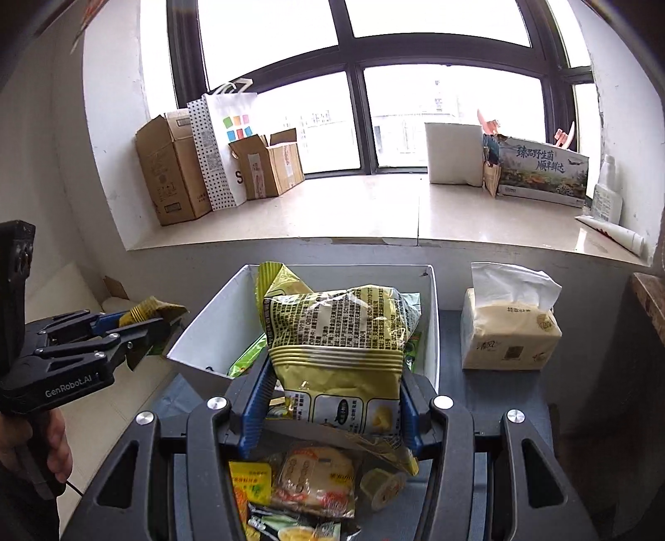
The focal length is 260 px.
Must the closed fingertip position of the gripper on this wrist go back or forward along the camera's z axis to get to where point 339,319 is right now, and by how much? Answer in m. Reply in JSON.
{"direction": "back", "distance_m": 0.031}

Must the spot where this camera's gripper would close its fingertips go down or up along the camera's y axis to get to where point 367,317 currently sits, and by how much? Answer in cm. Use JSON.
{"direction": "up", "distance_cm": 2.5}

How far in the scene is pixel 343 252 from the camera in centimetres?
42.6

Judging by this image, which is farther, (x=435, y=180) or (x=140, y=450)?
(x=435, y=180)

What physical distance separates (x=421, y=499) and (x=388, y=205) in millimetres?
519

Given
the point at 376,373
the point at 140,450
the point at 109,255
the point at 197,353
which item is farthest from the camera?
the point at 109,255

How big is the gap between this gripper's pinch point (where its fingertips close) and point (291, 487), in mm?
172

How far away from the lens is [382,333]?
0.301 ft

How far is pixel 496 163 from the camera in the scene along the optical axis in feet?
1.56

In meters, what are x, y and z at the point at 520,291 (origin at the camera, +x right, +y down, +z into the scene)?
(0.241, 0.004, 0.254)

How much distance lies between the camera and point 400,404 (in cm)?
8.5

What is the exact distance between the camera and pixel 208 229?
0.61m

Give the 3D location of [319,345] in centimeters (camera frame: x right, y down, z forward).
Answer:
(-0.3, 2.1, 9.4)

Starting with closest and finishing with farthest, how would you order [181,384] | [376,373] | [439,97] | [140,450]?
[140,450] → [376,373] → [181,384] → [439,97]

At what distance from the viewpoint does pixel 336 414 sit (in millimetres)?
85

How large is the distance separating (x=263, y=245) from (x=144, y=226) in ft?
2.11

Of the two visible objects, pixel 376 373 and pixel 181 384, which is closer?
pixel 376 373

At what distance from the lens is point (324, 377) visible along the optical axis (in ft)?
0.29

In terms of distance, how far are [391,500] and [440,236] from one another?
0.36 m

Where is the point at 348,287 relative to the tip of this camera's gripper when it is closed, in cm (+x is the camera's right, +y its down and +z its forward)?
(2.8, -3.7, 24.0)

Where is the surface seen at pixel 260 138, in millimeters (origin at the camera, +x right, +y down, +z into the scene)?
(-199, -440, 641)

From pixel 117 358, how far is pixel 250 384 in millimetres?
99

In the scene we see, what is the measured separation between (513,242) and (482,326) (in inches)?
6.46

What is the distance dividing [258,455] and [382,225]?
39.9 cm

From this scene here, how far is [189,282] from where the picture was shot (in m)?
0.64

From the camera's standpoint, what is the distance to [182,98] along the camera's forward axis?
78.0 cm

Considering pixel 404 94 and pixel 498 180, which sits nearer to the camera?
pixel 498 180
